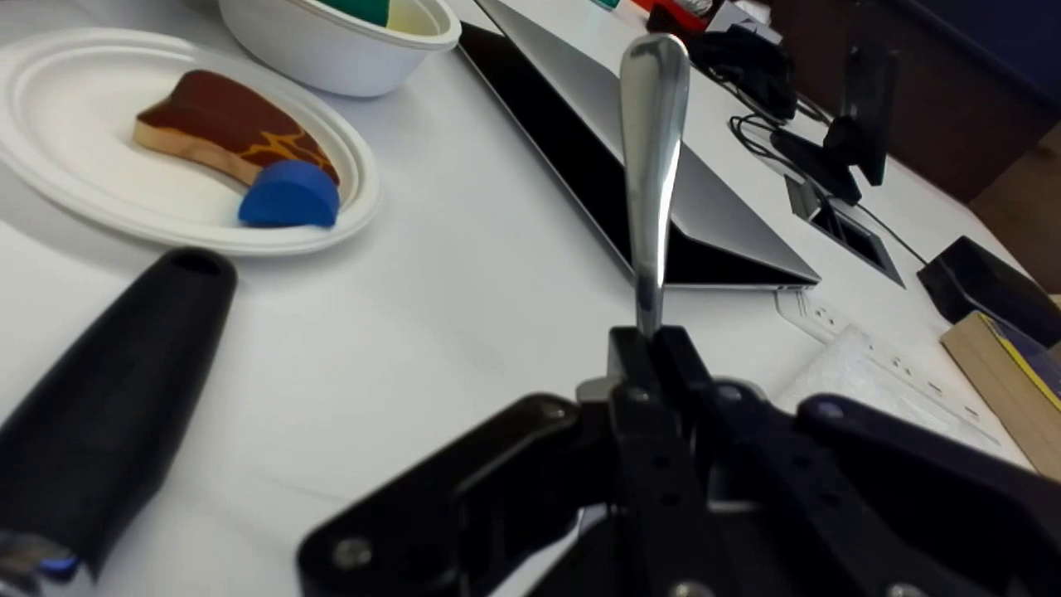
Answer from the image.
- Distance (the white bowl seen at (340, 55), the white plate seen at (74, 125)): 5.4 in
- viewer distance to the silver spoon: 6.7 in
- depth at the blue block: 9.4 in
- width across the blue block: 1.4 in
- nearest pick (the white bowl, the white plate): the white plate
